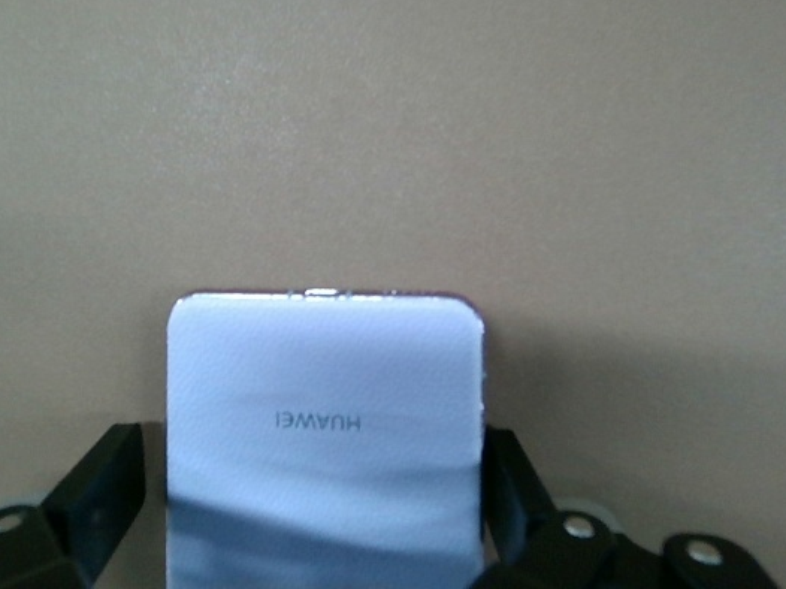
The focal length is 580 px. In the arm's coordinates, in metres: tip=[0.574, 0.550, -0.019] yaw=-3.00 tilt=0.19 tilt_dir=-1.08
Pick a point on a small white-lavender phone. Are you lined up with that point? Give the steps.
Small white-lavender phone: at (325, 408)
Spot straight below the gripper: (318, 443)
Offset right in the picture ≈ 0.007 m
Offset up in the picture ≈ 0.018 m
Picture right, in the arm's axes = (cos(yaw), sin(yaw)) = (cos(-3.00), sin(-3.00)) = (-0.990, -0.141)
Picture up, in the arm's axes = (-sin(yaw), cos(yaw)) = (0.141, -0.990)
Move = offset right × picture right + offset up × picture up = 0.007 × (-0.990, -0.141) + 0.018 × (0.141, -0.990) = (-0.004, -0.019) m
Target = tip + move = (0.574, 0.550) + (-0.004, -0.019) = (0.570, 0.531) m
Distance to move = √((-0.004)² + (-0.019)²) = 0.019 m
Lined up (within 0.02 m)? 0.019 < 0.02, so yes
